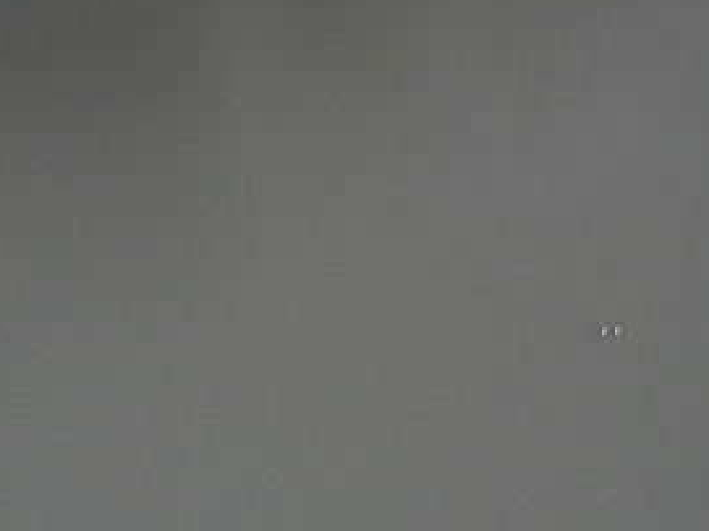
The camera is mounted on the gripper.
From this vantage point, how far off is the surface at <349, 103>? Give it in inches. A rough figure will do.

14 in

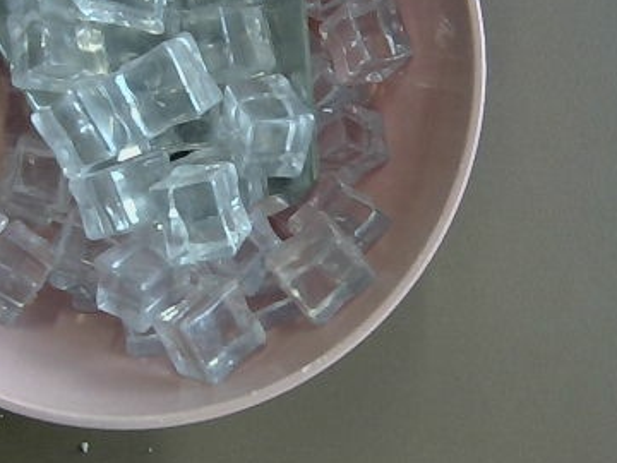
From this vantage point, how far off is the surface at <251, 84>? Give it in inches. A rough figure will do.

9 in

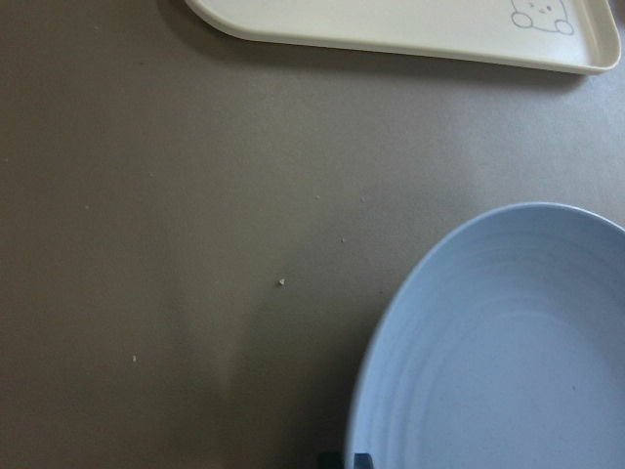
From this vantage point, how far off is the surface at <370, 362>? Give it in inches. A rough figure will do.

7 in

